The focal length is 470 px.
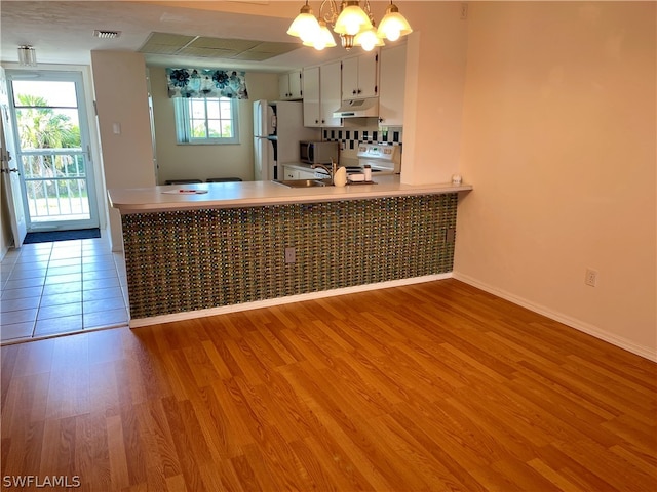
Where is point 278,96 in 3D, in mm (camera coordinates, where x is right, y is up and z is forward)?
(-737, 2210, 6926)

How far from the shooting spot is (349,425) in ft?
6.96

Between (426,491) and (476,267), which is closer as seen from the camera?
(426,491)

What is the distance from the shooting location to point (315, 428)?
210cm

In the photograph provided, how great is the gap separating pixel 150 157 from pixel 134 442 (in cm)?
359

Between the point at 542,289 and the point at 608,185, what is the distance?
34.8 inches

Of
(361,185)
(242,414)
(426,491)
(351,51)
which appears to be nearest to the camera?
(426,491)

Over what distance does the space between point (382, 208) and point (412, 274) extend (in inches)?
27.0

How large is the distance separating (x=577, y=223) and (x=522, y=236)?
1.53ft

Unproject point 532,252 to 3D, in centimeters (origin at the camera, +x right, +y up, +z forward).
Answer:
(149, -5, 342)

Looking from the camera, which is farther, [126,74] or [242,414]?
[126,74]

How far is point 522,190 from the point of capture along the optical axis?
3.44 m

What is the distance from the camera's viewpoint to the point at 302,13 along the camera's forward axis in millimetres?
2012

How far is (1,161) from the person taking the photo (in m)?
4.86

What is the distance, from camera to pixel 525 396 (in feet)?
7.77

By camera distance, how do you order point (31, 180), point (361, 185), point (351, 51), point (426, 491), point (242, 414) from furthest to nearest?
point (31, 180)
point (351, 51)
point (361, 185)
point (242, 414)
point (426, 491)

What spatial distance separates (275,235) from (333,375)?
1.24 meters

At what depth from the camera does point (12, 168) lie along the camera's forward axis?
5.25 m

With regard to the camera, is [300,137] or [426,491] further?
[300,137]

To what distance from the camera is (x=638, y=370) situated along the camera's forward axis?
2.62 meters

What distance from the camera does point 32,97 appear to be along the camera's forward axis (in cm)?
559

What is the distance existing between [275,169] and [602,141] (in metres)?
4.21

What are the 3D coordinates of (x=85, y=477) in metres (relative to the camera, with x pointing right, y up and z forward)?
(-0.93, -0.89, 1.80)
